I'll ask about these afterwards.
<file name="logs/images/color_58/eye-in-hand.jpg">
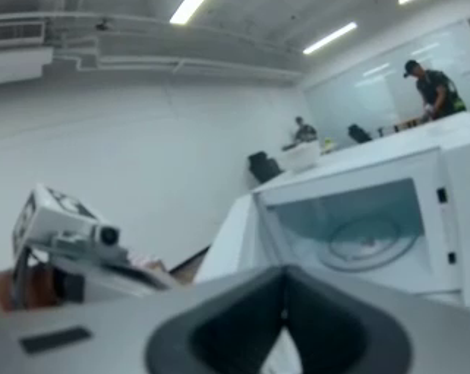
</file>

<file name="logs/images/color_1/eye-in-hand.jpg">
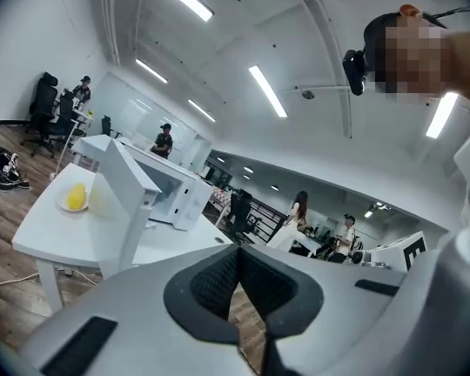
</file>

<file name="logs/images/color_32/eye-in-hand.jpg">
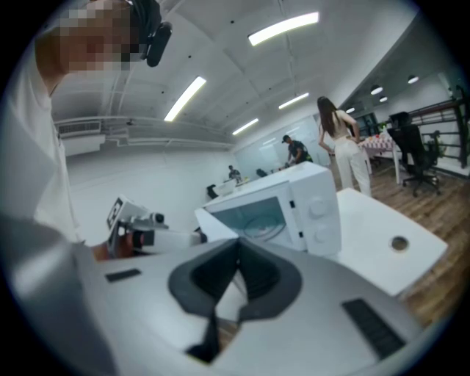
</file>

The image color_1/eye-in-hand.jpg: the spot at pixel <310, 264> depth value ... 0.07 meters
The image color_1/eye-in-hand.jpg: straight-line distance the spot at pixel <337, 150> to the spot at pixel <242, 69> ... 3.04 meters
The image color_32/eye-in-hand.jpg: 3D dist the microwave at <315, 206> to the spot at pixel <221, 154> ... 5.31 meters
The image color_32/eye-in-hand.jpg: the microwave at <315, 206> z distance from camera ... 0.22 meters
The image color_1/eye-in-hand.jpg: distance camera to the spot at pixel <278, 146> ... 3.63 meters
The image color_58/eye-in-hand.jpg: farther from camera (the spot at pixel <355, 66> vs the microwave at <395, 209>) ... The spot at pixel <355, 66>
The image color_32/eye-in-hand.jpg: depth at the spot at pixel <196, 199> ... 3.39 meters
